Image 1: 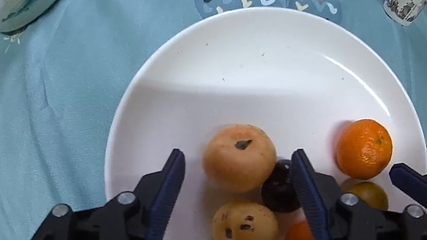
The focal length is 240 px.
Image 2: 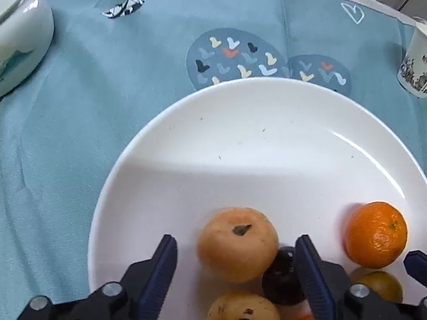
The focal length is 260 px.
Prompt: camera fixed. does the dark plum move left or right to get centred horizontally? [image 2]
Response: left

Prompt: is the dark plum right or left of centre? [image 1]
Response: right

